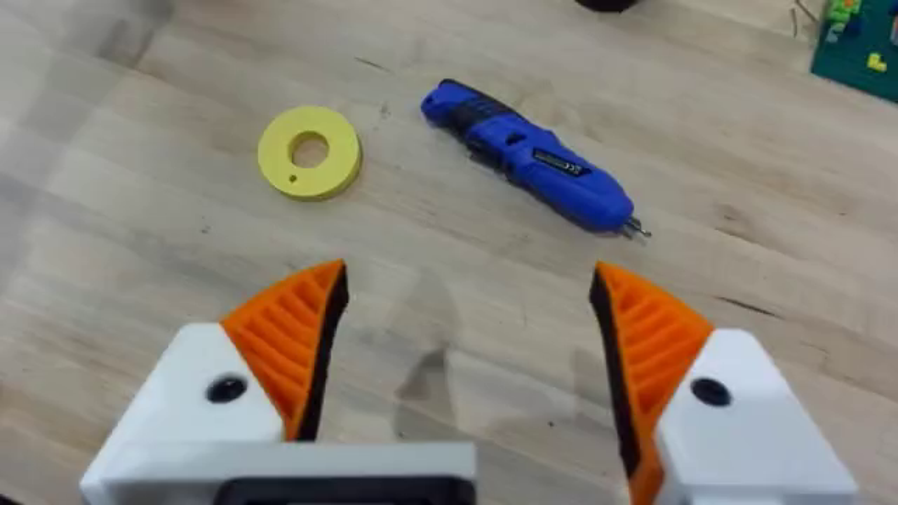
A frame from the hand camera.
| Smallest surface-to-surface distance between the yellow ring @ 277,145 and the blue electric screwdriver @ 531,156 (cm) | 6.1 centimeters |
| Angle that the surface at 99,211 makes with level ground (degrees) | 0° |
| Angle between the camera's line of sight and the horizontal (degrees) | 74° |
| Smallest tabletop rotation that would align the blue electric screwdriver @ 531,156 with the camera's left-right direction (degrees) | 39° |
